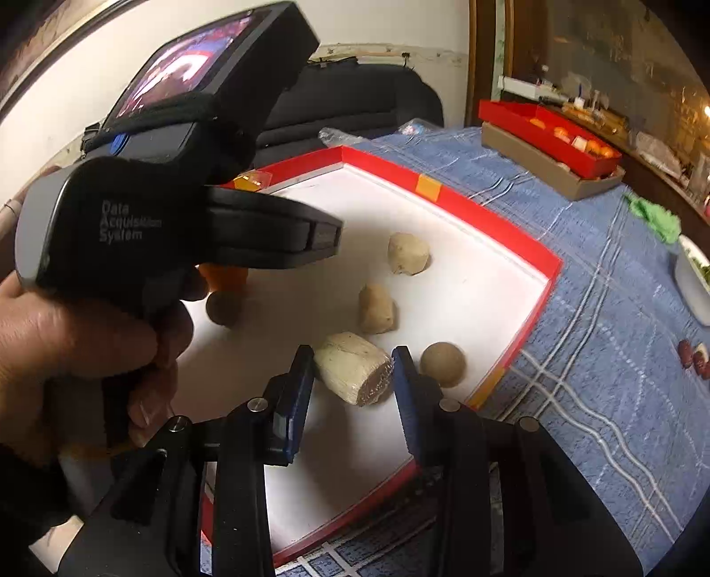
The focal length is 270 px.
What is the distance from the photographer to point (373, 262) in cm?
18.8

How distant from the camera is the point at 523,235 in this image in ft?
0.575

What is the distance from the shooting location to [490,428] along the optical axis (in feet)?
0.221

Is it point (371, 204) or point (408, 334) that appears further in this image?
point (371, 204)

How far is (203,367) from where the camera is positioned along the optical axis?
13.5cm

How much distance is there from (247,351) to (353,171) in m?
0.229

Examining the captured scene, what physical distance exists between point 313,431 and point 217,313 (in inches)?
3.34

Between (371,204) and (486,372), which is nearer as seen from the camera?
(486,372)

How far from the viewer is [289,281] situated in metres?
0.177

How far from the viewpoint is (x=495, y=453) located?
0.061 metres

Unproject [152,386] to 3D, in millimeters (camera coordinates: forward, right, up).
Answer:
(75, -72, -35)

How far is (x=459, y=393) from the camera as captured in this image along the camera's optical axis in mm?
124

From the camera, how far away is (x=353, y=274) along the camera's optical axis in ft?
0.592

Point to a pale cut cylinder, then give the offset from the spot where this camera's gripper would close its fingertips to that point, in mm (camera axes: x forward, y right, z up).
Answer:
(353,373), offset (-24, 0, 3)

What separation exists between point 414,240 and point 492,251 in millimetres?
71

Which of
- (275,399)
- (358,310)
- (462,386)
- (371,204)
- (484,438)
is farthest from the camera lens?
(371,204)

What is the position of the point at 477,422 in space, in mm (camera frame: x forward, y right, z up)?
(65, 36, -38)

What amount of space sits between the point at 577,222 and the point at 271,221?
0.339 metres
